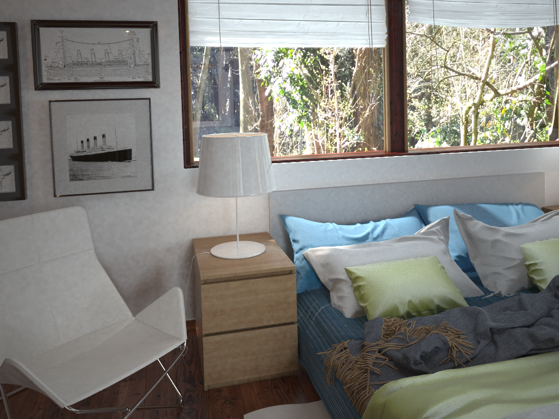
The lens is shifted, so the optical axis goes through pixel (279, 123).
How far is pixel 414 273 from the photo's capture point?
6.99 feet

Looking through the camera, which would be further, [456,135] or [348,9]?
[456,135]

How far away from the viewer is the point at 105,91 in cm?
254

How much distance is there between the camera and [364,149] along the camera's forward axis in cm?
305

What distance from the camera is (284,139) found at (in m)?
2.92

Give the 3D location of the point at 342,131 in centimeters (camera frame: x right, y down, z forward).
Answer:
(39, 5, 301)

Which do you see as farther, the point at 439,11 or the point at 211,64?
the point at 439,11

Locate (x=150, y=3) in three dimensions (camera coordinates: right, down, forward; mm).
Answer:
(-696, -648, 2578)

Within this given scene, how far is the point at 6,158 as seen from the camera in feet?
7.86

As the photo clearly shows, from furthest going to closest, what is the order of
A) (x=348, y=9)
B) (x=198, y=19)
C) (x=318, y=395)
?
1. (x=348, y=9)
2. (x=198, y=19)
3. (x=318, y=395)

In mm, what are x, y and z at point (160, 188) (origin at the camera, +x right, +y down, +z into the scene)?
(-657, 360, 2622)

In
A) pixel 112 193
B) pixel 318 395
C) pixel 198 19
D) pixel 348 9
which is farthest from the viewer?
pixel 348 9

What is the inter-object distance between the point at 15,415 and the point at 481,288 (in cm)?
217

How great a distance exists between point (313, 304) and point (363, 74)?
1.44m

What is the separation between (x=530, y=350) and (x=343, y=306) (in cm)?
76

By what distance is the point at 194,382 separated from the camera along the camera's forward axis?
85.1 inches

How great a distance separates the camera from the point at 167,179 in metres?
2.63

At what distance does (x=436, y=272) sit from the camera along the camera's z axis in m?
2.16

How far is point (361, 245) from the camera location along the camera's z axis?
7.93ft

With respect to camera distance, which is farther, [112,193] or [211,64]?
[211,64]

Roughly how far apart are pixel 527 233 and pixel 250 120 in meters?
1.63

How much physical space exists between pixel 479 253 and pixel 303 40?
5.05ft

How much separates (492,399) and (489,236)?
48.4 inches
